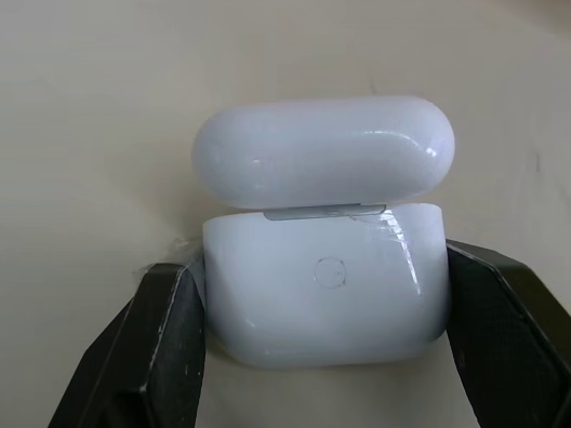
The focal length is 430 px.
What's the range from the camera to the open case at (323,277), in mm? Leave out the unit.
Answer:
84
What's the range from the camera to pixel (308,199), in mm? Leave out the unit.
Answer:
83
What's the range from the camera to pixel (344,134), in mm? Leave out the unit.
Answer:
80
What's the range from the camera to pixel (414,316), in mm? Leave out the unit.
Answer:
83
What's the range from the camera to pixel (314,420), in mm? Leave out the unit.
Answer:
92
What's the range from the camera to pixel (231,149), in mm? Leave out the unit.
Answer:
79
